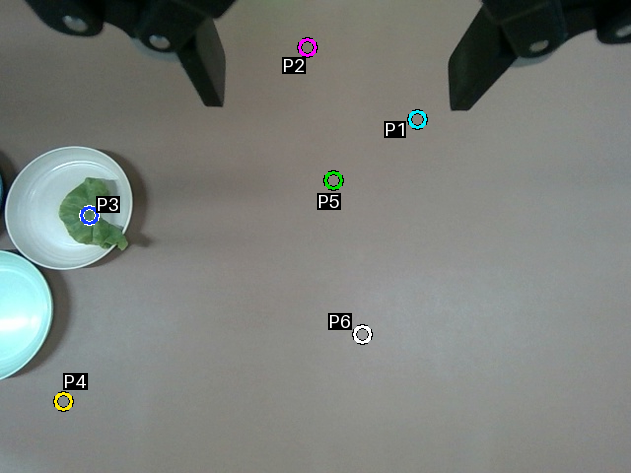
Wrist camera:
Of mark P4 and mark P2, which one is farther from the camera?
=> mark P2
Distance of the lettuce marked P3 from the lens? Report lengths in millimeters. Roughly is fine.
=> 594
